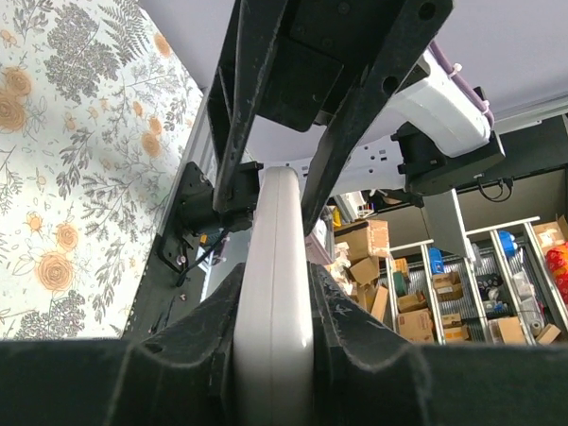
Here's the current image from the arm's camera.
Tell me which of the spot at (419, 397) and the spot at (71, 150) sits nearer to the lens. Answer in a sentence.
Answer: It looks like the spot at (419, 397) is nearer.
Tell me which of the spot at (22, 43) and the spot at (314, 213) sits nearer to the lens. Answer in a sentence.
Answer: It looks like the spot at (314, 213) is nearer.
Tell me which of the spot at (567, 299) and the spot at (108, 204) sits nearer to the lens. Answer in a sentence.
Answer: It looks like the spot at (108, 204) is nearer.
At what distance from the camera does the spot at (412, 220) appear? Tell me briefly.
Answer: Roughly 424.2 centimeters.
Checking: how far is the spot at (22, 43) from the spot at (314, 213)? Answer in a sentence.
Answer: I get 44.6 centimeters.
